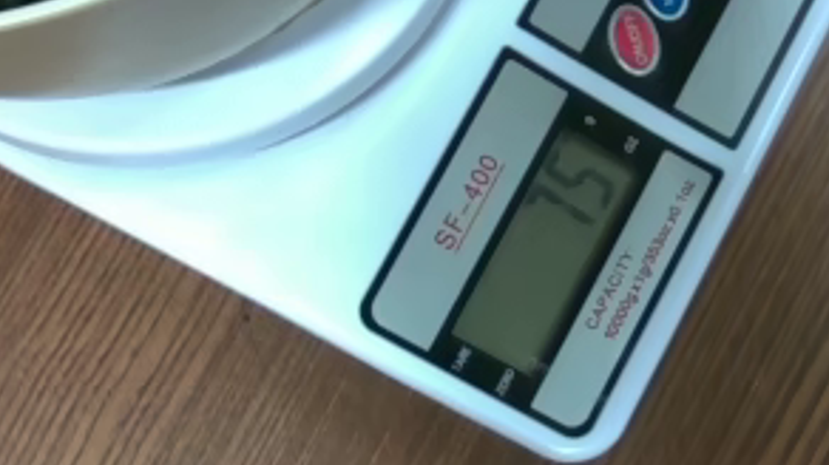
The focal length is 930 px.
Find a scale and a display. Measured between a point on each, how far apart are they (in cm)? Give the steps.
Scale: at (455, 168), depth ≈ 19.8 cm
Display: at (580, 191), depth ≈ 20.1 cm
Gap in the image plane ≈ 2.7 cm
Depth gap = 20.1 - 19.8 = 0.3 cm
Total distance = √(gap in the image plane² + depth gap²) = √(2.7² + 0.3²) = 2.7 cm
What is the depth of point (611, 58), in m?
0.203
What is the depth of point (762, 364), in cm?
21.8
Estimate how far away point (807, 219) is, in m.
0.221
